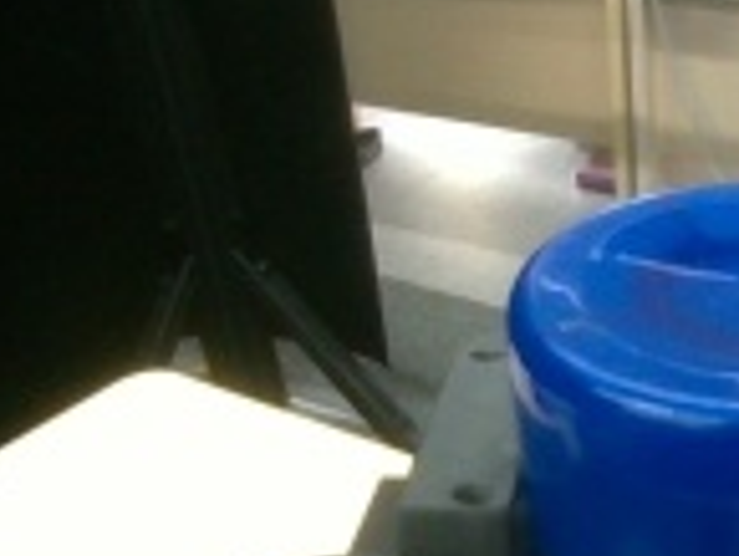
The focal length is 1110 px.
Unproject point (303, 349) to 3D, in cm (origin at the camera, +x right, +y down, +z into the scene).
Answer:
(-9.3, 11.1, 175.6)

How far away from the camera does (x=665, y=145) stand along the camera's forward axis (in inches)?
66.98

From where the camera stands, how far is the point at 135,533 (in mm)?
586

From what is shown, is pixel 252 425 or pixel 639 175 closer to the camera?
pixel 252 425

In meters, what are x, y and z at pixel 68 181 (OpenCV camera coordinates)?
(-0.382, -0.125, 1.579)

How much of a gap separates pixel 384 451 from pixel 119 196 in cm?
110.3

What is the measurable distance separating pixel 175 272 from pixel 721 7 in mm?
867

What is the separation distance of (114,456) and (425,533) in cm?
59.4

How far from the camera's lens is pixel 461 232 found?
2357 millimetres

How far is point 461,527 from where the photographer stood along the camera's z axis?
0.077 metres

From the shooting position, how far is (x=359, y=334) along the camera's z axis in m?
1.681

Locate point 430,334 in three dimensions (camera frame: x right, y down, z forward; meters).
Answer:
(0.115, 0.101, 2.001)

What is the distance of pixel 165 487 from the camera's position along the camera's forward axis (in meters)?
0.617

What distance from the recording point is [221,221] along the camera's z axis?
163.8cm

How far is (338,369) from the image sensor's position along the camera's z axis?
1639 mm

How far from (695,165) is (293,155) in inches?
24.10

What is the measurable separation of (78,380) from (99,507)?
107.5 cm

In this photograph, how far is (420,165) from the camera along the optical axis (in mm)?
2718

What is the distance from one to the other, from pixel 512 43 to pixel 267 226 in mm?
516

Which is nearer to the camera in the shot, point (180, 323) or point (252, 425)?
point (252, 425)
